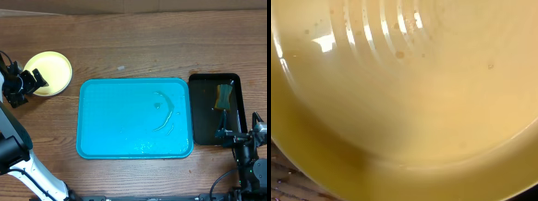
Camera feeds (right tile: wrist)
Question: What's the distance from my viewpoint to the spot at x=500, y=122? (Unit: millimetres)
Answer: Approximately 167mm.

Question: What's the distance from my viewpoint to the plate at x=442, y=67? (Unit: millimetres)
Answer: Approximately 145mm.

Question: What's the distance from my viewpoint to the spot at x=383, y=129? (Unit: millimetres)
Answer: Approximately 141mm.

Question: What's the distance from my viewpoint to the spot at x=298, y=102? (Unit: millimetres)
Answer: Approximately 118mm.

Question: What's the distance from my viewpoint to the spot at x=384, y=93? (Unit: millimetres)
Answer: Approximately 136mm.

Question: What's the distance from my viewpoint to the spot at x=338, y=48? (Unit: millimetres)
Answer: Approximately 121mm.

